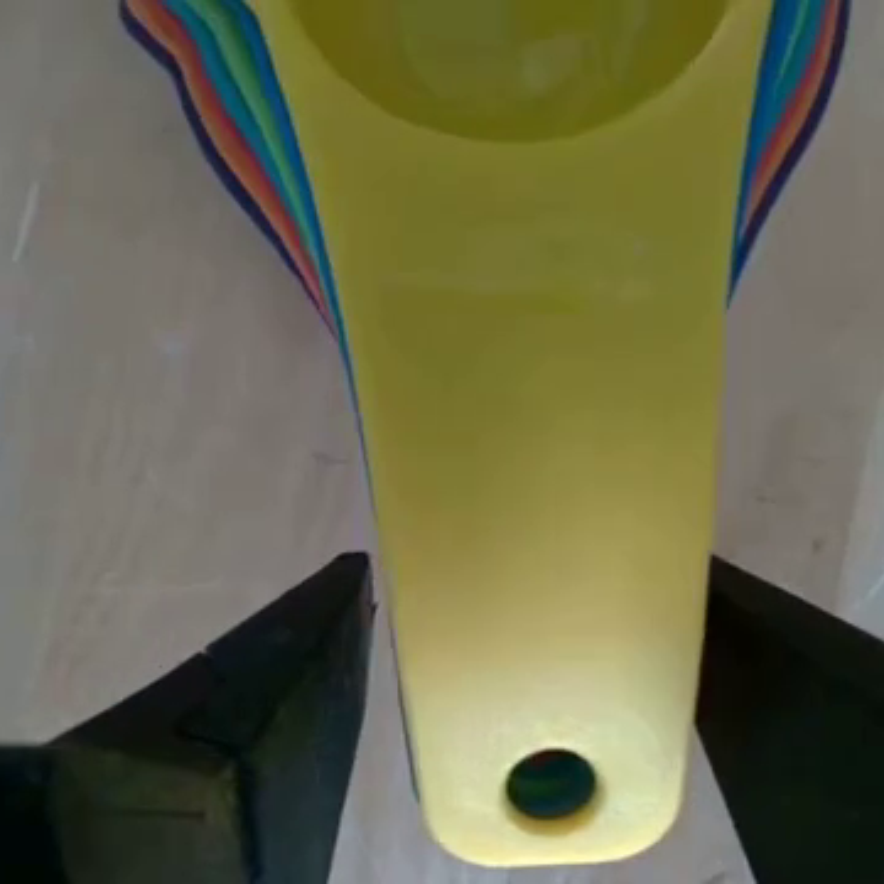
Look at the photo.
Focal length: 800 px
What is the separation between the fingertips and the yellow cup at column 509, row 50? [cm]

7.1 cm, roughly.

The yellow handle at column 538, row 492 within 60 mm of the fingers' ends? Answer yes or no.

yes

